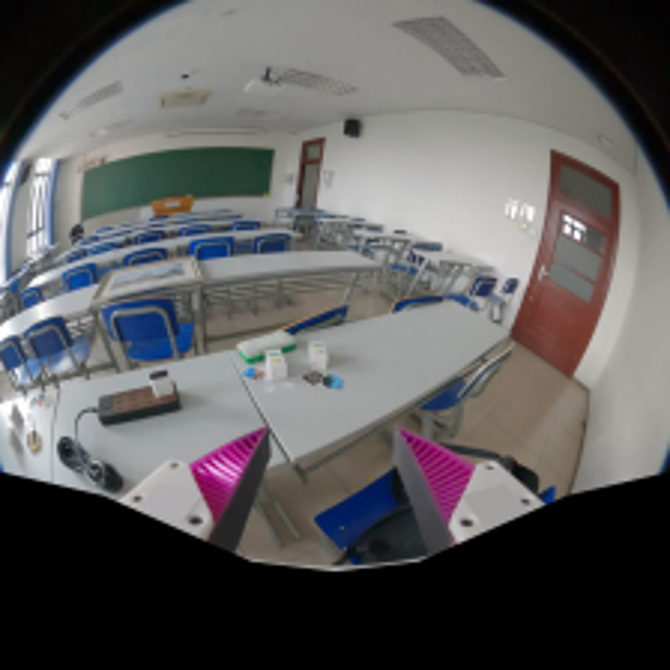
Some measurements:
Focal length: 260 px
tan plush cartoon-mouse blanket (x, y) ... can't see any tan plush cartoon-mouse blanket
camera-to-green chalkboard distance ... 4.76 m
blue chair position in the image ... (x=354, y=515)
measured depth of the light desk @ (x=360, y=405) ... 0.61 m
